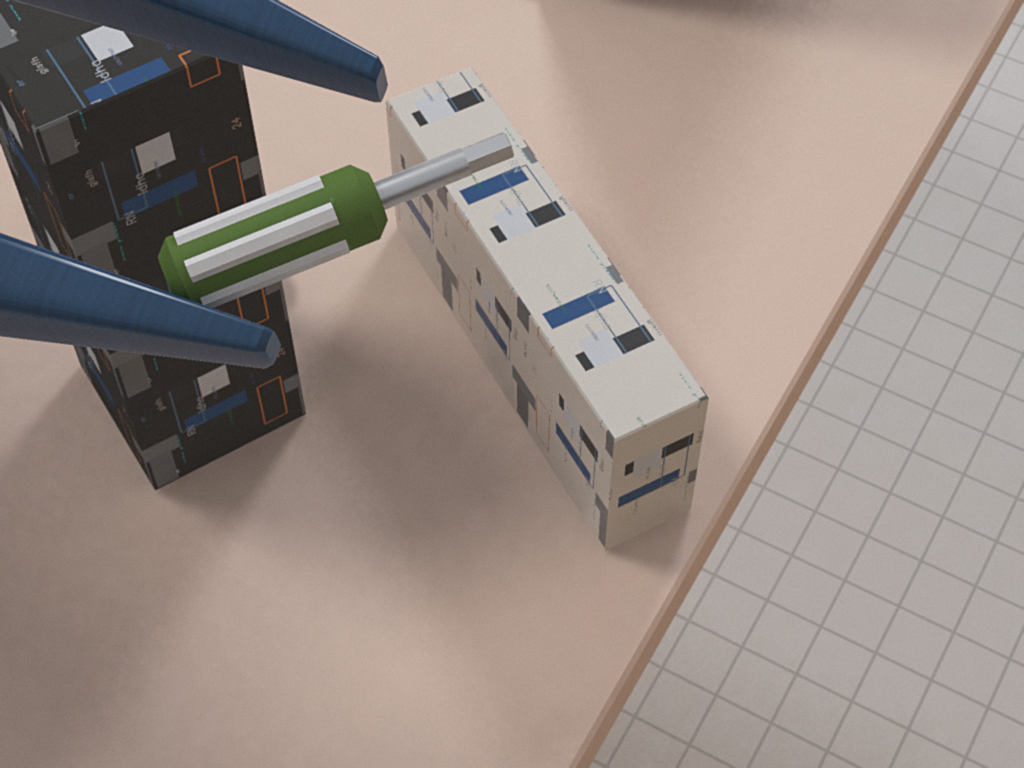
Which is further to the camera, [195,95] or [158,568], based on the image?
[158,568]

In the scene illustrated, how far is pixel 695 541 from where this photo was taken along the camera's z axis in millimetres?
690

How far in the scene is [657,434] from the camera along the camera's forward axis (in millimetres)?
633

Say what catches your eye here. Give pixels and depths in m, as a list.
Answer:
- box [113,198]: 0.567 m

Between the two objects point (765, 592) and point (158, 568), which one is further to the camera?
point (765, 592)

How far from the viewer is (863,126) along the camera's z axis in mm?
807

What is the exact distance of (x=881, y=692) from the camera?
4.692ft

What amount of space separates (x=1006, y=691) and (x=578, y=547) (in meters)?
0.849

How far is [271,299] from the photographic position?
25.68 inches

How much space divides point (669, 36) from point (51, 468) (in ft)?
1.141

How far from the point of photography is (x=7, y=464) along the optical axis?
71.0cm

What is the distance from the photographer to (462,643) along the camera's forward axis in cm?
66.6

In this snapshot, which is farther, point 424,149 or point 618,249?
point 618,249

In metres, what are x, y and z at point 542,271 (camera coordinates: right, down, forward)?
(0.011, -0.042, 0.661)

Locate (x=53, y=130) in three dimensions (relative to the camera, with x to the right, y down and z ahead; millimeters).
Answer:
(-136, -75, 531)

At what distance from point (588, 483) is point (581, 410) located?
1.60 inches

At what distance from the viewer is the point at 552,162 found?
0.796 m

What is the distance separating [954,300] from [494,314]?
40.94 inches
